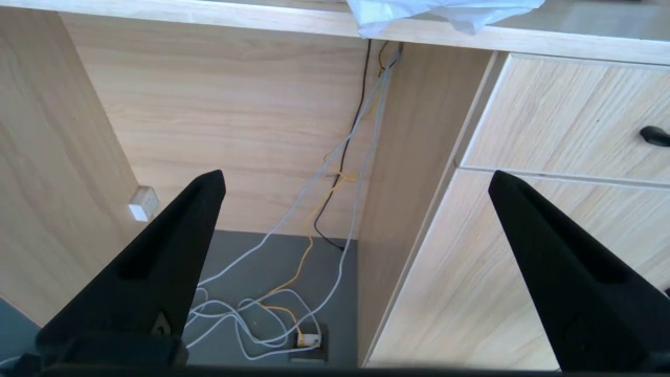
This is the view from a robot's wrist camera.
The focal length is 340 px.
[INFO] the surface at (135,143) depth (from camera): 100 cm.
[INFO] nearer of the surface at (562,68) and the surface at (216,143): The surface at (562,68).
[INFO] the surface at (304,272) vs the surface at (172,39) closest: The surface at (172,39).
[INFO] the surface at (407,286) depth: 54 cm.
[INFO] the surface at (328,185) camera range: 108 cm.
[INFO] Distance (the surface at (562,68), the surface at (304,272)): 100 cm.
